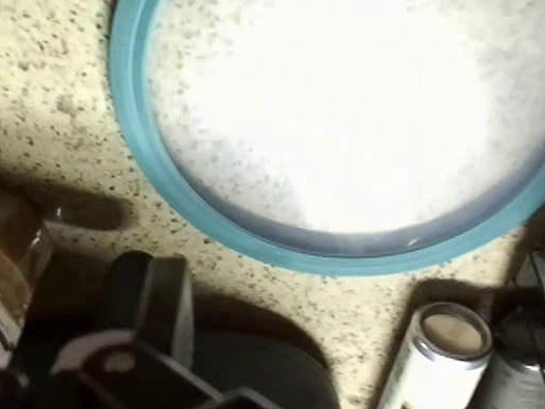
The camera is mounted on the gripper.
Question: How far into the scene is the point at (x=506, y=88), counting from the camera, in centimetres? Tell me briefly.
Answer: Approximately 40.7 cm.

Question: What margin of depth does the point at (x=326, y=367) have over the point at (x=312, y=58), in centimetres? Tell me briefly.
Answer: Estimated 14.6 cm.

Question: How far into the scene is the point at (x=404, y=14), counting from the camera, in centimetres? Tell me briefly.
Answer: 38.3 cm.

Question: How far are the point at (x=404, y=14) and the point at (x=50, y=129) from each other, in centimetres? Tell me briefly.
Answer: About 20.1 cm, straight-line.

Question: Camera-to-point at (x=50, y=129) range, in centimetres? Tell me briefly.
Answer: Estimated at 42.9 cm.

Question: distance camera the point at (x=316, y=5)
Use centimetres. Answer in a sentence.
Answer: The camera is 38.2 cm from the point at (x=316, y=5).

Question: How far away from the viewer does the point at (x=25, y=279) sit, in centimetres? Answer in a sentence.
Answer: The depth is 42.7 cm.

